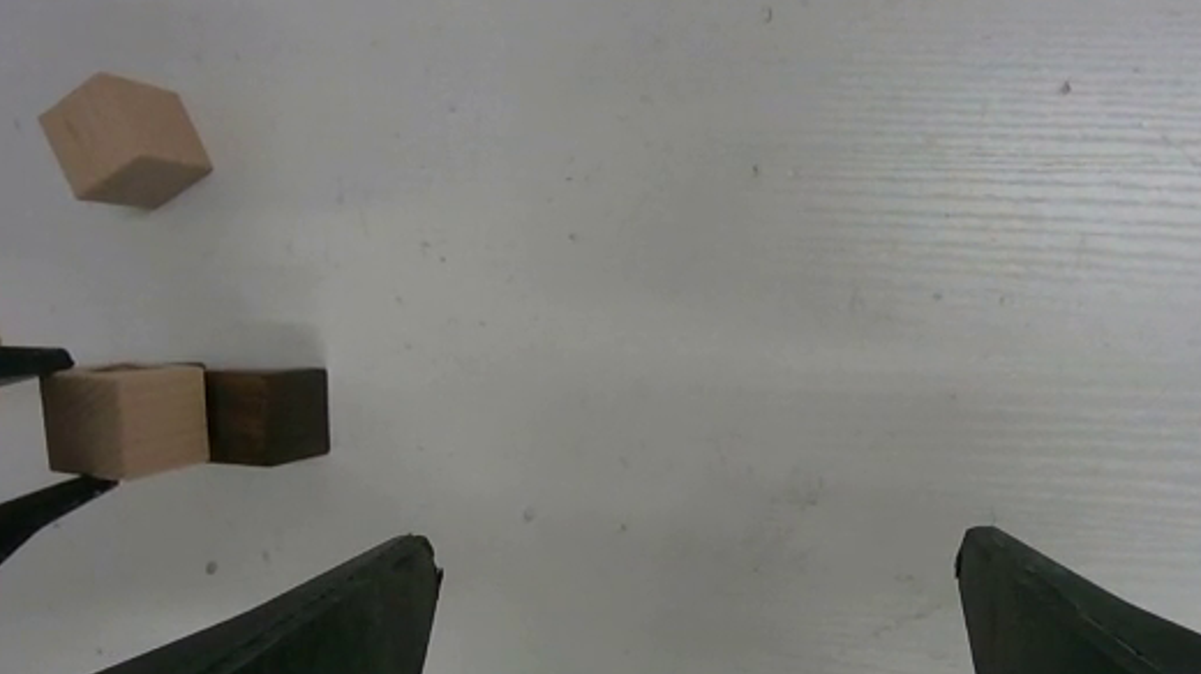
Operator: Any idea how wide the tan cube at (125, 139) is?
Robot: 4.1 cm
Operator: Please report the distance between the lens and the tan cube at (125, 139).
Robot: 27.9 cm
